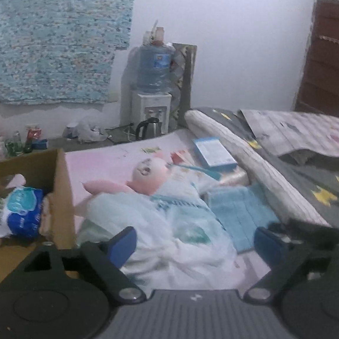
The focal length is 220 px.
What distance is the pink bed sheet at 99,164 from the camera at? approx. 58.4 cm
What distance is the folded light blue towel at 240,213 from the camera at? approx. 40.1 cm
What distance is the spot at 101,109 from the camera at? approx. 178.4 cm
What distance is the spot at 208,167 from the camera at? approx. 47.1 cm
What distance is the open cardboard box at 61,190 from the camera at? approx. 33.1 cm
What distance is the pink plush doll at 149,175 from the camera at? approx. 43.4 cm
Quick one: the spot at 303,127 or the flat blue carton at 214,152, which is farther out from the camera? the spot at 303,127
Given the kettle at 147,127 and the spot at 310,266, return the one farther from the camera. the kettle at 147,127
